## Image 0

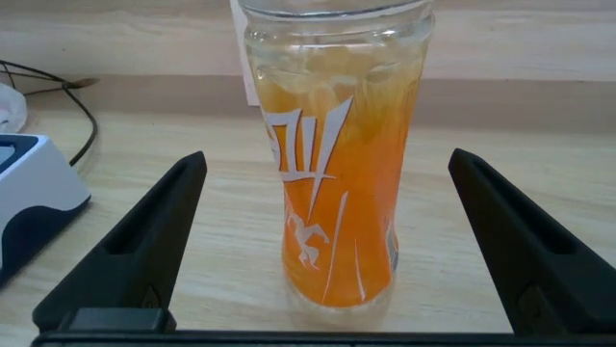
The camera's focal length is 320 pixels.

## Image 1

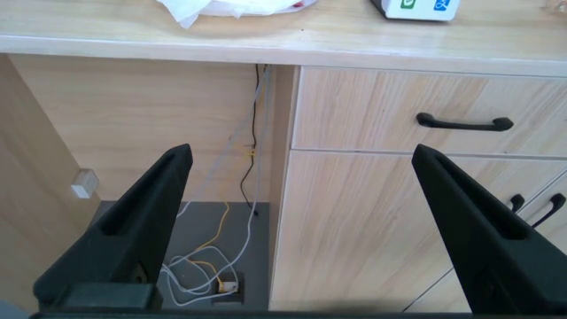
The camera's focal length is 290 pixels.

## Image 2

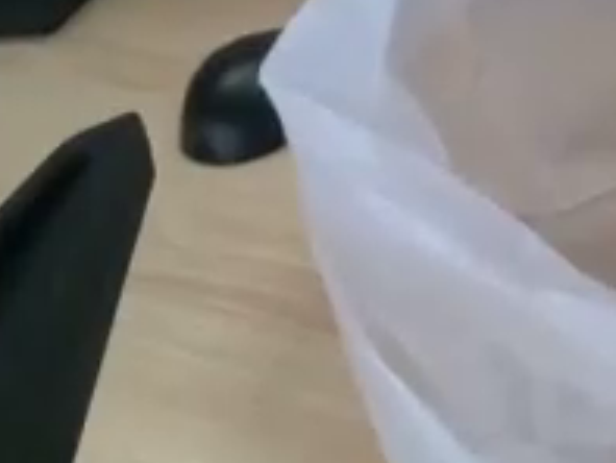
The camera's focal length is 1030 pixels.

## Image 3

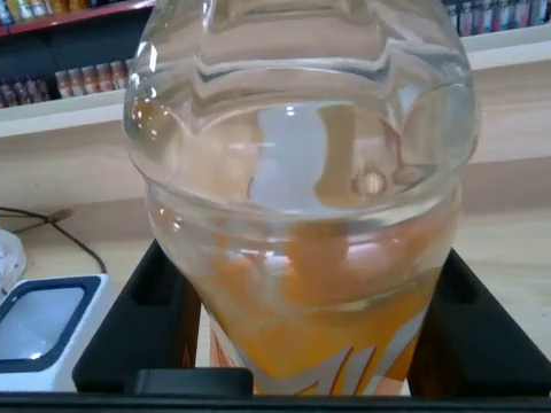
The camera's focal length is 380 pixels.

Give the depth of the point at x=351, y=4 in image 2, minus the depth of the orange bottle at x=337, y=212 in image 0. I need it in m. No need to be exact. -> 0.13 m
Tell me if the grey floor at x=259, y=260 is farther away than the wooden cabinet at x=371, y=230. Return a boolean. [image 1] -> True
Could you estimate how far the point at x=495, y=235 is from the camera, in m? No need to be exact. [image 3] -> 0.42 m
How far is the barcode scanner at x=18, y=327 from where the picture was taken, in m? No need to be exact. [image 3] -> 0.30 m
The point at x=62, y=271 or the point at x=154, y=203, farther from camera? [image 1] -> The point at x=154, y=203
